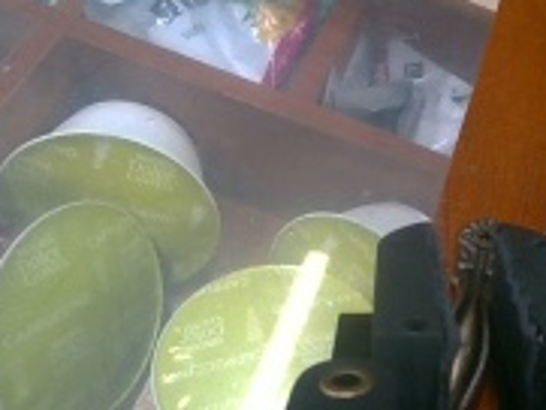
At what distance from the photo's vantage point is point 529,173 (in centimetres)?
14.4

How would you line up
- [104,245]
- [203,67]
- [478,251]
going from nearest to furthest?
[478,251] → [104,245] → [203,67]

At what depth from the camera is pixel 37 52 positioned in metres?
0.18

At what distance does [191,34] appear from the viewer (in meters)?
0.18

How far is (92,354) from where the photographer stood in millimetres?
124

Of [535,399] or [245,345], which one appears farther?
[245,345]

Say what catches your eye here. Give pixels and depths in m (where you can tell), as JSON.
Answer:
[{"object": "green-lidded capsules", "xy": [70, 315], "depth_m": 0.128}, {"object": "wooden box", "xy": [538, 43]}]

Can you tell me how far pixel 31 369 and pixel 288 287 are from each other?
1.84 inches

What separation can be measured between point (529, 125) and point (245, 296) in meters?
0.08

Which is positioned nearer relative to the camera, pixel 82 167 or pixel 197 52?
pixel 82 167

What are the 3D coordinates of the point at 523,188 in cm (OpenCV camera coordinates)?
(5.6, -0.4, 14.0)

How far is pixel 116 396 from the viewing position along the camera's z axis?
0.394ft

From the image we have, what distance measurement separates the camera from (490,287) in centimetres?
10.3

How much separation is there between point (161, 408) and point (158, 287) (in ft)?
0.09

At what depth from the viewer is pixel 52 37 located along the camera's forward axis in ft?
0.59

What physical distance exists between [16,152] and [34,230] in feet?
0.08

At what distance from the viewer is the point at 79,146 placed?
0.16 metres

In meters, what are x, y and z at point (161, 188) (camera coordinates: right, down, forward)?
(-0.023, -0.003, 0.150)
